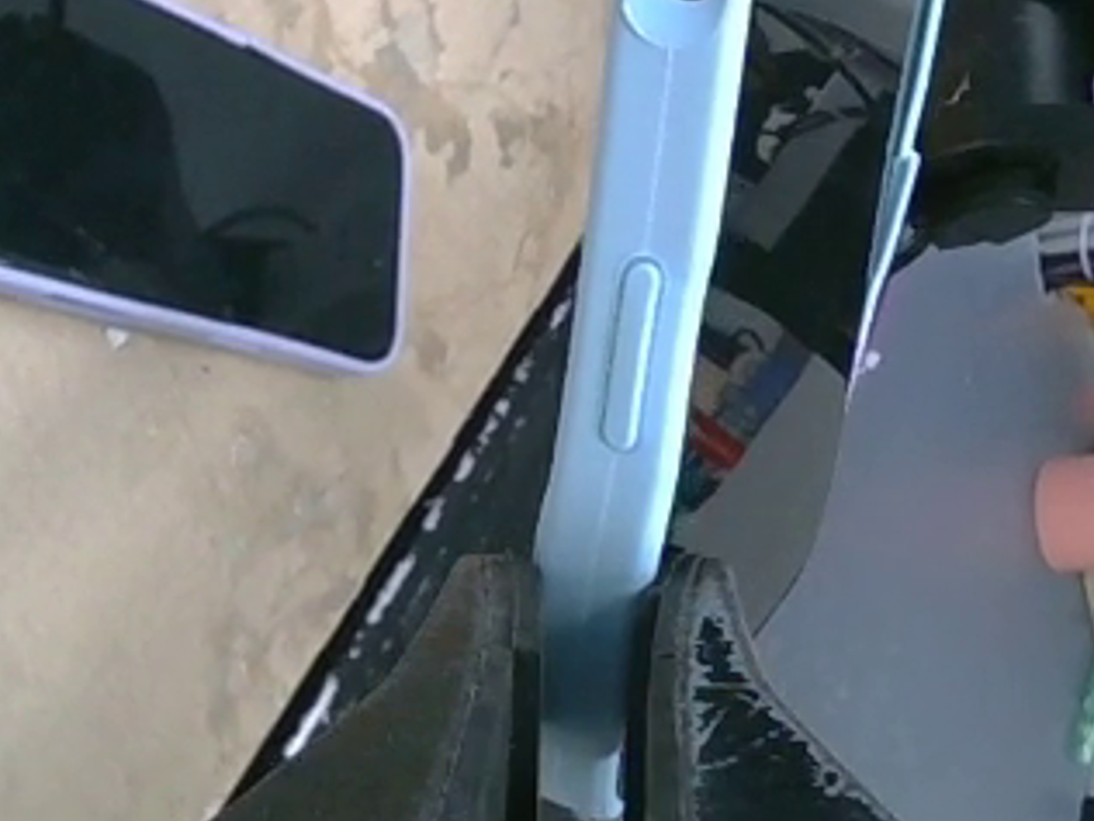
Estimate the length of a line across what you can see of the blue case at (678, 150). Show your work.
Real size ≈ 1.0 cm
Edges: (600, 139), (727, 157)
Size in the image = √((727 − 600)² + (157 − 139)²) = 128 px
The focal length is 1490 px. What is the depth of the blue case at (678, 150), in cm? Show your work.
Depth = focal length × real size / size in the image = 1490 × 1.0 / 128 = 11.6 cm
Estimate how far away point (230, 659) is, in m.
0.352
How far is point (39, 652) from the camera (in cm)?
30.9
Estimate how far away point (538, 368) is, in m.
0.467
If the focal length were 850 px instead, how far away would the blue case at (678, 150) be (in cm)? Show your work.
Depth = focal length × real size / size in the image = 850 × 1.0 / 128 = 6.6 cm
